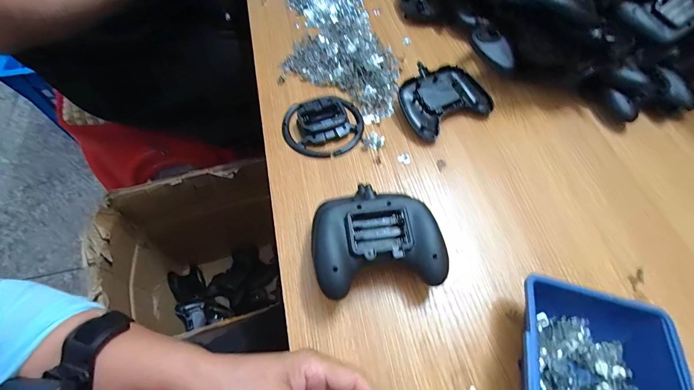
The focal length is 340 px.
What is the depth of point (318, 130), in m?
0.425
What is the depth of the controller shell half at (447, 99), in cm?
46.2
